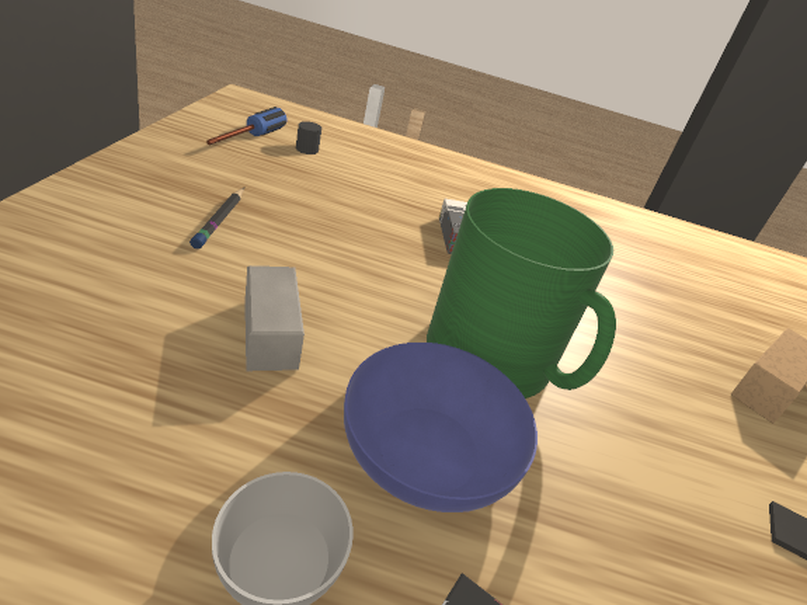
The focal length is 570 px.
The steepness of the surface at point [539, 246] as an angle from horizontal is 90 deg.
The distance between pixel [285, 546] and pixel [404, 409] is 103 mm.
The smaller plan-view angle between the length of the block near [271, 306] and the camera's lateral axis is 77 deg.
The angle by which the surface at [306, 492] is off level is 77 deg.
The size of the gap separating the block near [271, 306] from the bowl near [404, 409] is 39 mm.
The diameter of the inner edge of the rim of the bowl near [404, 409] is 101 mm.
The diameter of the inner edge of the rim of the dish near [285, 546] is 54 mm.
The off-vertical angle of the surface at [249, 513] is 22 deg.
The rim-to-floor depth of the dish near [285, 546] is 21 mm.
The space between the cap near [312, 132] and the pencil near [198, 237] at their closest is 109 mm.
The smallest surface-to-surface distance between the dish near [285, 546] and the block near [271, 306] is 85 mm.
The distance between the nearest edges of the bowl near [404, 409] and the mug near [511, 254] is 6 mm.
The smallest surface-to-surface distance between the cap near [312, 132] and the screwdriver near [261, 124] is 29 mm.
